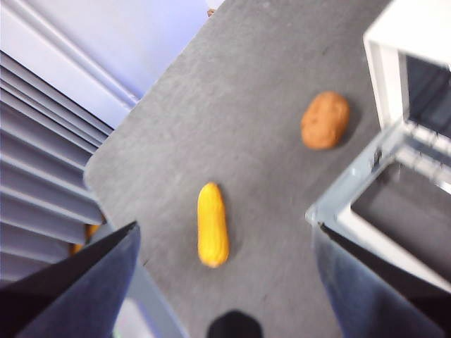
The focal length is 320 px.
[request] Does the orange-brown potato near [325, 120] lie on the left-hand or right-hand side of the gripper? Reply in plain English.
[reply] With the gripper as reference, the orange-brown potato near [325, 120] sits to the right.
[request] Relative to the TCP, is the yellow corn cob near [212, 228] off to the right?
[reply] no
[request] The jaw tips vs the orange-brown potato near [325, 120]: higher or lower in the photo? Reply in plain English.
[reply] In the photo, the jaw tips appear lower than the orange-brown potato near [325, 120].
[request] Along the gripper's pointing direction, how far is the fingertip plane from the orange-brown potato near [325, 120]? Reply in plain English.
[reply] The forward offset of the orange-brown potato near [325, 120] from the gripper's fingertips along the gripper's axis is 32.4 centimetres.
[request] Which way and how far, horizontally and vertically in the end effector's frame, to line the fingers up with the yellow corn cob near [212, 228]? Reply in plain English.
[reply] To center the yellow corn cob near [212, 228] on the tool axis, the gripper moves 2.7 centimetres left and 18.5 centimetres down.
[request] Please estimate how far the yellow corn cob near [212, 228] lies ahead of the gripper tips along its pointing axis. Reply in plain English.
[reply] Along the tool axis, the yellow corn cob near [212, 228] sits beyond the tool tip by 29.6 centimetres.
